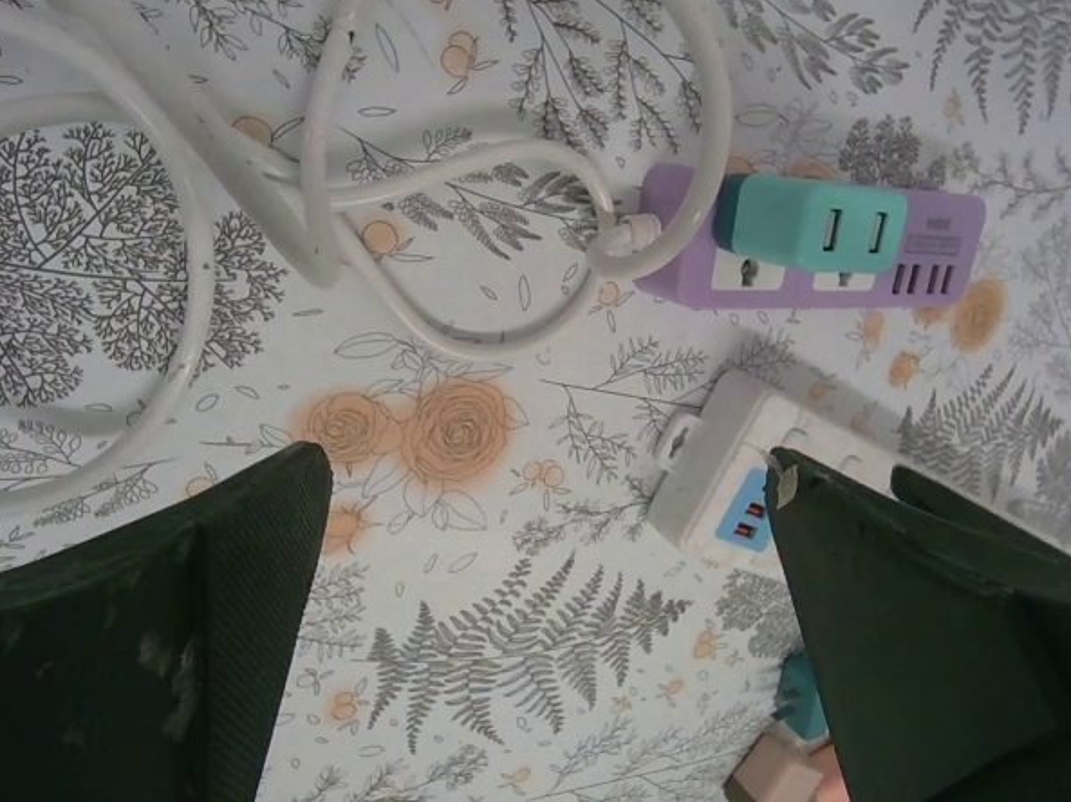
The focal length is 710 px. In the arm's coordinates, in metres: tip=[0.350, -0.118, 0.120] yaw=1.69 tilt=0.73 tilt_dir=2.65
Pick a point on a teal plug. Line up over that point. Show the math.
Teal plug: pixel (811, 224)
Going straight down, the gripper lands at: (402, 341)
Offset right in the picture: about 0.102 m
Offset up in the picture: about 0.042 m
Picture right, in the arm's axes = (cos(yaw), sin(yaw)) = (cos(1.69), sin(1.69)) = (-0.119, 0.993)
Picture up, in the arm's axes = (-sin(yaw), cos(yaw)) = (-0.993, -0.119)
Move = offset right * picture right + offset up * picture up = 0.102 * (-0.119, 0.993) + 0.042 * (-0.993, -0.119) = (-0.054, 0.096) m
Goal = tip + move = (0.350, -0.118) + (-0.054, 0.096) = (0.296, -0.022) m
Length of the move = sqrt((-0.054)^2 + 0.096^2) = 0.110 m
Lined up already (within 0.02 m)? 0.110 >= 0.02, so no
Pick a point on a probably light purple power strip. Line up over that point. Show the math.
Probably light purple power strip: pixel (932, 268)
Going straight down, the gripper lands at: (402, 341)
Offset right in the picture: about 0.227 m
Offset up in the picture: about 0.015 m
Picture right, in the arm's axes = (cos(yaw), sin(yaw)) = (cos(1.69), sin(1.69)) = (-0.119, 0.993)
Picture up, in the arm's axes = (-sin(yaw), cos(yaw)) = (-0.993, -0.119)
Move = offset right * picture right + offset up * picture up = 0.227 * (-0.119, 0.993) + 0.015 * (-0.993, -0.119) = (-0.042, 0.224) m
Goal = tip + move = (0.350, -0.118) + (-0.042, 0.224) = (0.308, 0.106) m
Length of the move = sqrt((-0.042)^2 + 0.224^2) = 0.228 m
Lined up already (within 0.02 m)? 0.228 >= 0.02, so no
